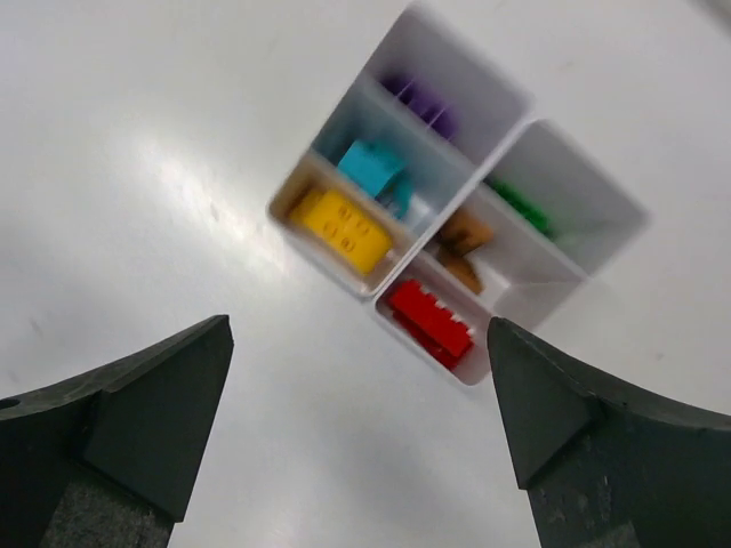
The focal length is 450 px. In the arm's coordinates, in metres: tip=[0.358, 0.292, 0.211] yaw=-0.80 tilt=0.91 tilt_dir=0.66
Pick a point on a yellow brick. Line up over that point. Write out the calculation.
Yellow brick: pixel (334, 219)
Going straight down, the gripper lands at: (334, 302)
Error right in the image: about -0.002 m
Error up in the image: about 0.058 m
Image right, in the arm's axes = (cos(yaw), sin(yaw)) = (cos(-0.80), sin(-0.80)) = (0.697, -0.717)
Image up, in the arm's axes = (-sin(yaw), cos(yaw)) = (0.717, 0.697)
Move = error right * image right + error up * image up = -0.002 * (0.697, -0.717) + 0.058 * (0.717, 0.697) = (0.040, 0.042) m
Target = tip + move = (0.358, 0.292) + (0.040, 0.042) = (0.398, 0.334) m
Length of the move = sqrt(0.040^2 + 0.042^2) = 0.058 m
Lined up already (within 0.02 m)? 0.058 >= 0.02, so no
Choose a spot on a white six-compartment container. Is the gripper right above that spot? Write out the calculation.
White six-compartment container: pixel (529, 271)
Going straight down, the gripper lands at: (334, 302)
Error right in the image: about 0.139 m
Error up in the image: about 0.024 m
Image right, in the arm's axes = (cos(yaw), sin(yaw)) = (cos(-0.80), sin(-0.80)) = (0.697, -0.717)
Image up, in the arm's axes = (-sin(yaw), cos(yaw)) = (0.717, 0.697)
Move = error right * image right + error up * image up = 0.139 * (0.697, -0.717) + 0.024 * (0.717, 0.697) = (0.114, -0.083) m
Target = tip + move = (0.358, 0.292) + (0.114, -0.083) = (0.472, 0.209) m
Length of the move = sqrt(0.114^2 + (-0.083)^2) = 0.141 m
Lined up (within 0.02 m)? 0.141 >= 0.02, so no
